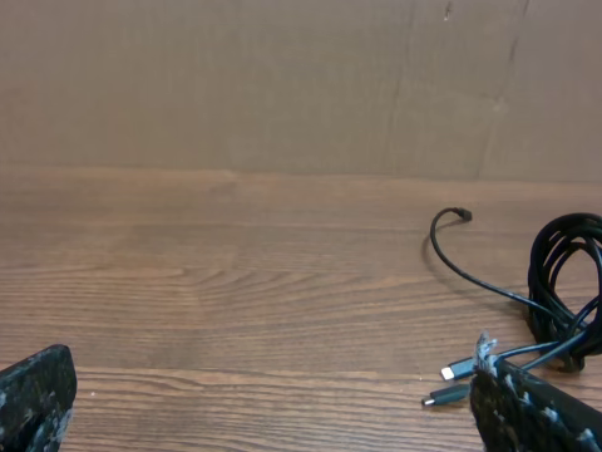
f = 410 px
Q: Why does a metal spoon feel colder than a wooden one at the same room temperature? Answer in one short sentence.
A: Metal conducts heat away from your hand faster than wood does.
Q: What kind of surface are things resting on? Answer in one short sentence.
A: They are resting on a brown surface with a wood-grain look.
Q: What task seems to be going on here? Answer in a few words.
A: Handling or picking up a cable
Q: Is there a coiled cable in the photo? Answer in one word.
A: Yes
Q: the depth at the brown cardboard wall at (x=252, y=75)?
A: 54.1 centimetres, roughly.
